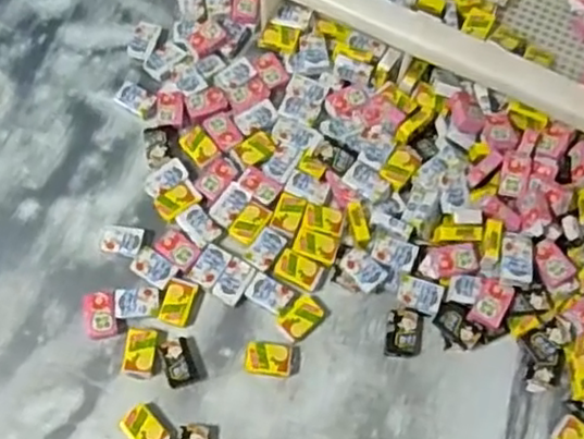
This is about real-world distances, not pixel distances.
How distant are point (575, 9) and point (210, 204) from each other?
0.28 metres

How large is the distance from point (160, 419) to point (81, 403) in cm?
4.7

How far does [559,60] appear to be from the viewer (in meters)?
0.50

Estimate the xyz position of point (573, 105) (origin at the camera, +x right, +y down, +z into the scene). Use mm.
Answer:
(169, -69, 449)

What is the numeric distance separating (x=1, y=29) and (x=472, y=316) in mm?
370

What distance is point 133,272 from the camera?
44.7 centimetres

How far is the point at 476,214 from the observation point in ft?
1.45

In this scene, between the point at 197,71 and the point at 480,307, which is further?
the point at 197,71

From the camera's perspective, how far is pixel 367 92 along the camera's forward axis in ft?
1.63

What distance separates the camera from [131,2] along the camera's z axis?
0.53 metres

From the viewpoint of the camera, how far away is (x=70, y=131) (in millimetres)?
489

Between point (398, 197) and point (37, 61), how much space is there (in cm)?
26.3

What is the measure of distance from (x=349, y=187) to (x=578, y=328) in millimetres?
156

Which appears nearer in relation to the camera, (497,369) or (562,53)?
(497,369)

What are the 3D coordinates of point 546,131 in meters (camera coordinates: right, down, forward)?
(0.160, -0.056, 0.472)

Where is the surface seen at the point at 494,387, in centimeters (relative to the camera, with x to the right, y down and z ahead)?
(11.6, 9.6, 43.5)

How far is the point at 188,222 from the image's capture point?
1.499ft

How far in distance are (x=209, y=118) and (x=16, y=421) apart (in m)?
0.21

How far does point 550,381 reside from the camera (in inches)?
16.97

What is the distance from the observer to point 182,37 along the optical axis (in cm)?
50.9

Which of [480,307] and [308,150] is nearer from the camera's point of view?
[480,307]
